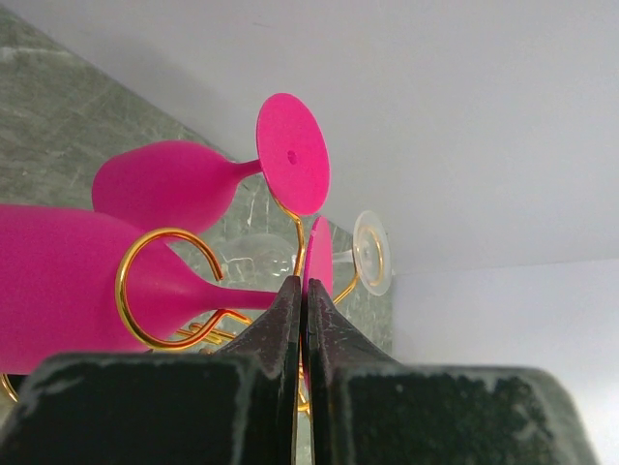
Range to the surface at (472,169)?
58.0cm

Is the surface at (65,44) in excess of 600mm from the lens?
No

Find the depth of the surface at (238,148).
59.9cm

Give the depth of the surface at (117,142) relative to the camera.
45.7cm

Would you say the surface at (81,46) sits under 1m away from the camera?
Yes

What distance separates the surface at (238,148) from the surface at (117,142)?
18.8cm

